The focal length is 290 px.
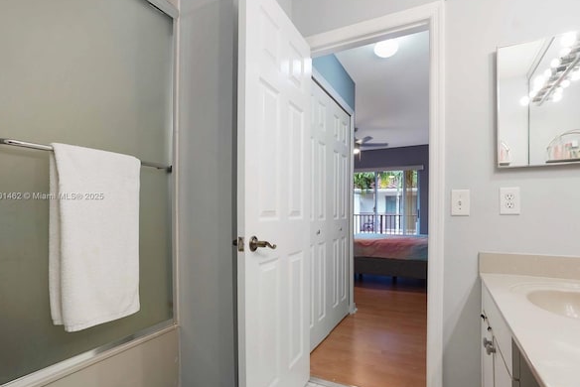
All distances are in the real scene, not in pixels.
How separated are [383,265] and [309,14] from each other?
10.9ft

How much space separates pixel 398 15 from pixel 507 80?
0.66 meters

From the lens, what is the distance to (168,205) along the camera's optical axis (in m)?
1.57

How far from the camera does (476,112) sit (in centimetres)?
146

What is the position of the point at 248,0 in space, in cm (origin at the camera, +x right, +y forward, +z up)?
(-17, 124, 81)

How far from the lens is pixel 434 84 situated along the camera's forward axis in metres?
1.52

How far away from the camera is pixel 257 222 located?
4.19ft

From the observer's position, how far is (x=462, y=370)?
1464mm

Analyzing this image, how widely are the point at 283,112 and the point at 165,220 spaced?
0.83 m

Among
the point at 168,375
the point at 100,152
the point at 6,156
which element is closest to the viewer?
the point at 6,156

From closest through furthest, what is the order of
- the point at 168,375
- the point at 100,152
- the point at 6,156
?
1. the point at 6,156
2. the point at 100,152
3. the point at 168,375

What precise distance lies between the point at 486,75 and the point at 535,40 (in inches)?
9.2

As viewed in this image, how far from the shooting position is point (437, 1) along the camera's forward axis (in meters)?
1.54

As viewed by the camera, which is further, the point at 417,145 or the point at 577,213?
the point at 417,145

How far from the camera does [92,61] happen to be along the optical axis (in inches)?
49.0

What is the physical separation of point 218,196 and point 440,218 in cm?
114

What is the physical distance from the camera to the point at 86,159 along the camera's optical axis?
44.3 inches

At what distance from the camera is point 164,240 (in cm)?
154

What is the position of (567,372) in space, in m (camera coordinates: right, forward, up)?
(0.50, 0.52, -0.32)

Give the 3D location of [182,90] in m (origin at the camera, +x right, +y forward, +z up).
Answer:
(-0.58, 1.60, 0.55)

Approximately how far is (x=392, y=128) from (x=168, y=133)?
4.88m

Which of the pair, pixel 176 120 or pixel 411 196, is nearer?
pixel 176 120

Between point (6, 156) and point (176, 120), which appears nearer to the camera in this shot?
point (6, 156)
